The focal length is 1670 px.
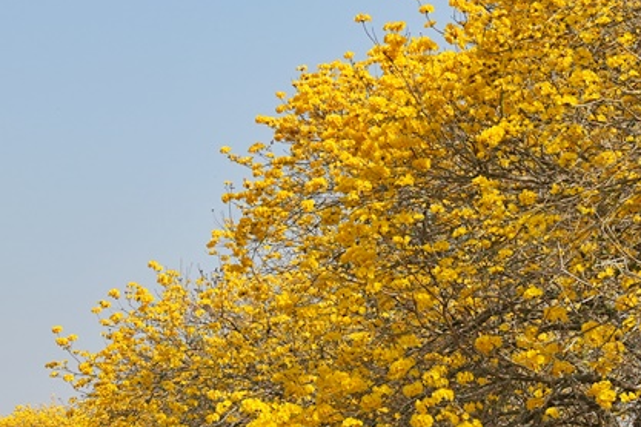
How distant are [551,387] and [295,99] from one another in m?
7.88

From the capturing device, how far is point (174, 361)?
26.4 meters

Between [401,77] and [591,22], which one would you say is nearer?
[591,22]

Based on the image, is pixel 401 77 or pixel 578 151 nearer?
pixel 578 151

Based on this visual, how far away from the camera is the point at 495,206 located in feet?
43.2

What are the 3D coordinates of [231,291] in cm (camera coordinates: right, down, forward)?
(-144, 126, 2694)

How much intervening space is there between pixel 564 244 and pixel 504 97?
1416 mm

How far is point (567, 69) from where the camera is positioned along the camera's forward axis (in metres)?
13.0

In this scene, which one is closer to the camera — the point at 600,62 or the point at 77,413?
the point at 600,62

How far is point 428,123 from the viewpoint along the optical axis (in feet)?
47.1

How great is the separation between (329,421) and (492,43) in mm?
3408

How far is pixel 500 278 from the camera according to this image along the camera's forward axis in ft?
45.1

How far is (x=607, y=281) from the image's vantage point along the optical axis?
12890 mm

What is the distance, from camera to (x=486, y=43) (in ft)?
45.4

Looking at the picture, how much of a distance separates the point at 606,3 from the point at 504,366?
10.3 ft

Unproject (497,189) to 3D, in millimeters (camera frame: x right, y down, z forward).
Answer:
(1437, -192, 13597)

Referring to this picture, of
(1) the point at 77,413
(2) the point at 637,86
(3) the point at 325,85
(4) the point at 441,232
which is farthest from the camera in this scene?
(1) the point at 77,413

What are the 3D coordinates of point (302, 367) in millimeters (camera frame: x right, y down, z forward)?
(-232, 1945, 20938)

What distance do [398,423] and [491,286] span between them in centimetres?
145

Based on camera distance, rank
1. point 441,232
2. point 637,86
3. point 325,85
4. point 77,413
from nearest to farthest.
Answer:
point 637,86 < point 441,232 < point 325,85 < point 77,413

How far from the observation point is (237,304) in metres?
27.0

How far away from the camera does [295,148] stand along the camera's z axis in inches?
820

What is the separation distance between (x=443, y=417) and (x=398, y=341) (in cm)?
72
